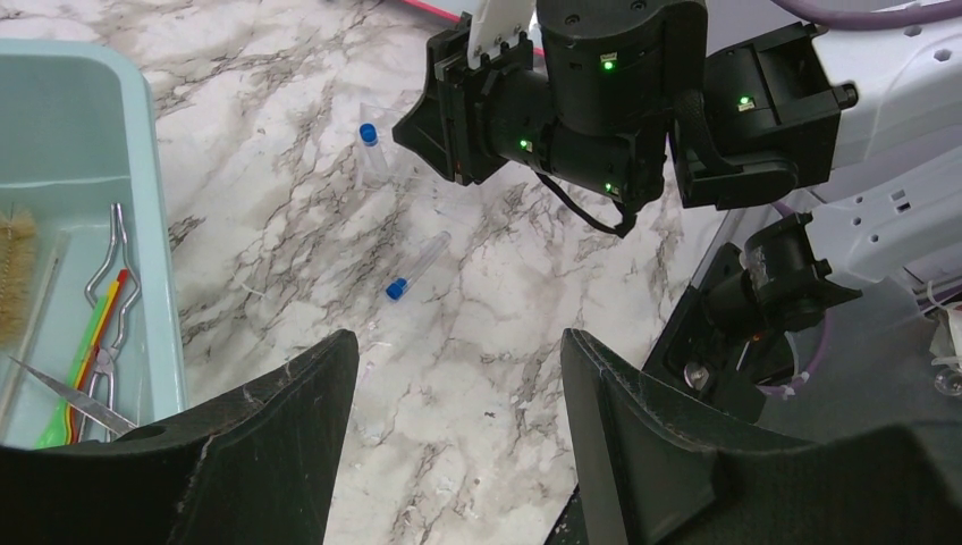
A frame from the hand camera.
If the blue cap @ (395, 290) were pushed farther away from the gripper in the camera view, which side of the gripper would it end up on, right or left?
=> Left.
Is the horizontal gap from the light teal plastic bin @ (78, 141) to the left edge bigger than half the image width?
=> No.
